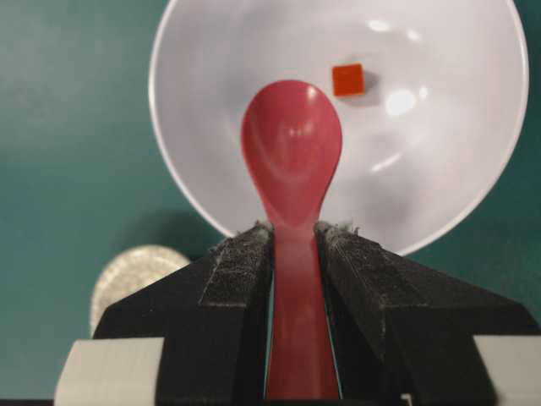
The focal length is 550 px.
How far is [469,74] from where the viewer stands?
23.9 centimetres

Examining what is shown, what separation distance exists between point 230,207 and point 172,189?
73 millimetres

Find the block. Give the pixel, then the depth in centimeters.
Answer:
[348, 79], 26.5 centimeters

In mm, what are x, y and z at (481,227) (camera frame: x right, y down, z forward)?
(109, 9, 279)

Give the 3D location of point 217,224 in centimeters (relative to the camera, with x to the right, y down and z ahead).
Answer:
(-2.1, 0.6, 22.8)

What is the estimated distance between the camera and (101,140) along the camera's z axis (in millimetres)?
306

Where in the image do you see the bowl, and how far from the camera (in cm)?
(439, 152), 24.7 cm

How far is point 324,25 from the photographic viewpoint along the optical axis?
274 millimetres

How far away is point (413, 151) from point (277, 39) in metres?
0.09

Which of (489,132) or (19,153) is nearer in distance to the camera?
(489,132)

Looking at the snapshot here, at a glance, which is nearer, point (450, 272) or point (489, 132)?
point (489, 132)

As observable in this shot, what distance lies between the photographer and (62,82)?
0.31 metres

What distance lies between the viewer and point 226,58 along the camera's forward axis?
10.35 inches

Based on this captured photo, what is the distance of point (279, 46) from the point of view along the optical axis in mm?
275

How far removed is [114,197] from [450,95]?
18.3 cm

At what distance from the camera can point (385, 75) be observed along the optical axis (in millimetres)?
273

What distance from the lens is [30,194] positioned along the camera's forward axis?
1.023 feet

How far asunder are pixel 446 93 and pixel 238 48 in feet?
0.33

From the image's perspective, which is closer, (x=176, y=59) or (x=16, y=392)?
(x=176, y=59)

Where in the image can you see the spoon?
(291, 144)
